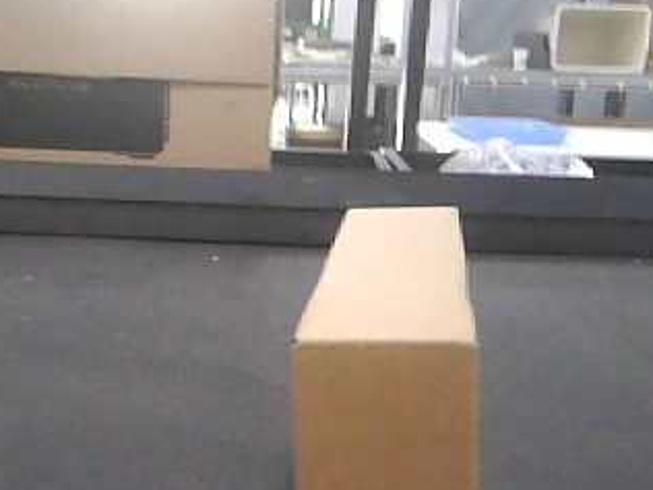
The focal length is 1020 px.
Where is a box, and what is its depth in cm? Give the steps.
Pixel: (387, 333)
Edges: (297, 451), (479, 449)
Apparent size = sqrt((479 - 297)^2 + (451 - 449)^2) = 182 px
Actual size ≈ 5.3 cm
Distance from the camera = focal length * actual size / apparent size = 1020 * 5.3 / 182 = 29.7 cm
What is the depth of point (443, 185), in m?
1.06
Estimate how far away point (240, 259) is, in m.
1.02
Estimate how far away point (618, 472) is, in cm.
58.1
